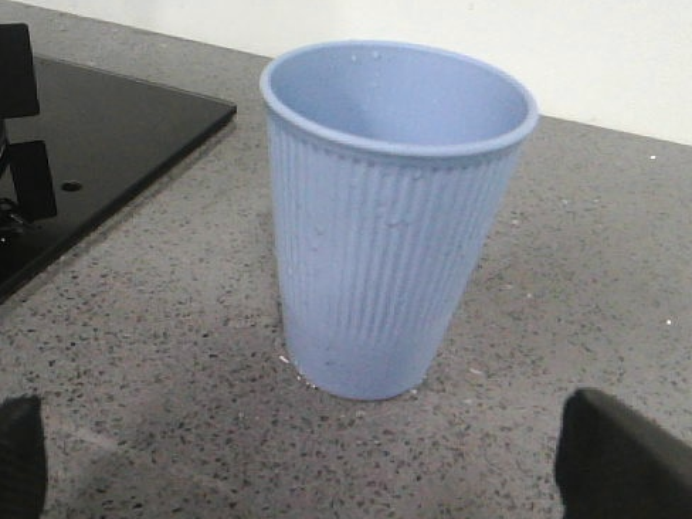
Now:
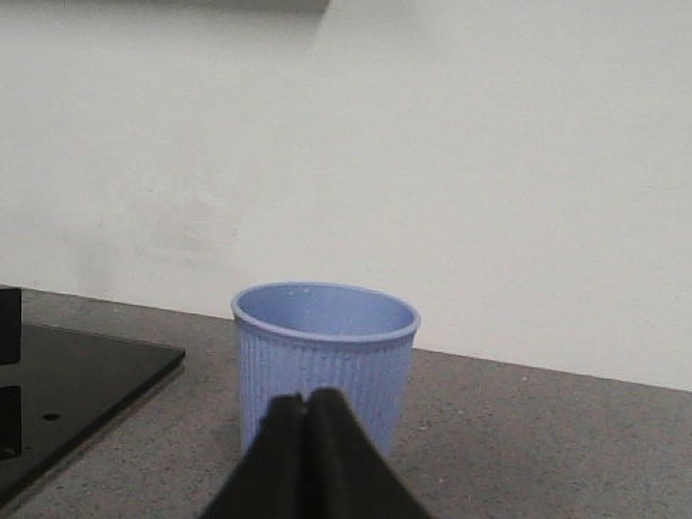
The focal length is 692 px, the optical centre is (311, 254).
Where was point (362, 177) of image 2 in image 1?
out of view
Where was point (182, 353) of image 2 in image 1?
[232, 109]
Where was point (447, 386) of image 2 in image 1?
[552, 165]
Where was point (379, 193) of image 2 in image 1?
out of view
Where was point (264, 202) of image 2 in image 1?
out of view
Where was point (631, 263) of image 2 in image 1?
out of view
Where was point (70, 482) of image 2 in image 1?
[88, 271]
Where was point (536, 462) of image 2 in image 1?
[654, 276]
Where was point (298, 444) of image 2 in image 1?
on the gripper
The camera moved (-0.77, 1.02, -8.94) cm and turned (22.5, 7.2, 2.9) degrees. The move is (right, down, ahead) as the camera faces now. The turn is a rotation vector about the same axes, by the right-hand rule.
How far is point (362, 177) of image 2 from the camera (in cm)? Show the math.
Match in image 1: out of view, so can't triangulate
Depth ~ 56.5 cm
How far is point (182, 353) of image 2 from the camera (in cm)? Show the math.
Match in image 1: (232, 109)
Lens distortion: small
Without the rotation = (232, 109) rotated by (-22.5, -7.2, -2.9) degrees = (141, 391)
Parallax in x = 141 - 182 = -41 px
Pixels from centre = 141 - 311 = -170 px
Depth = (focal length * move right - pixels from centre * move ahead) / parallax = (692 * (-0.77) - (-170) * (-8.94)) / (-41) = (-532.84 - 1519.8) / (-41) = -2052.64 / (-41) = 50.1 cm
